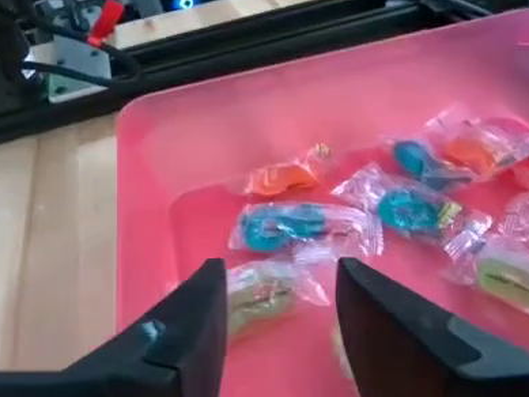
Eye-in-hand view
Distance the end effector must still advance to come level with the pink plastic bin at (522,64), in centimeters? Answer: 19cm
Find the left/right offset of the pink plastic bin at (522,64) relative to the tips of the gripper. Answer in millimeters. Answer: 157mm to the right
